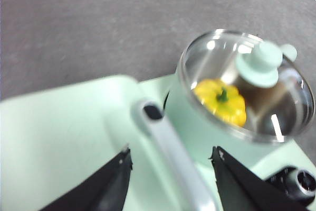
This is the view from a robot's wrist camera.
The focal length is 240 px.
find the forward offset of the pumpkin near (222, 101) from the fingertips along the gripper's pointing direction
Give it in centimeters.

16.6 cm.

Give the horizontal offset in the image from the fingertips to the flat griddle cover near (58, 145). Give it in centimeters.

Left: 11.0 cm.

Which way, and how far, should the hand shift sideways to be centered on the pumpkin near (222, 101) in centimeters?

Right: 5.9 cm.

What distance separates the flat griddle cover near (58, 145) from the camera in centimeters?

23.0 cm.

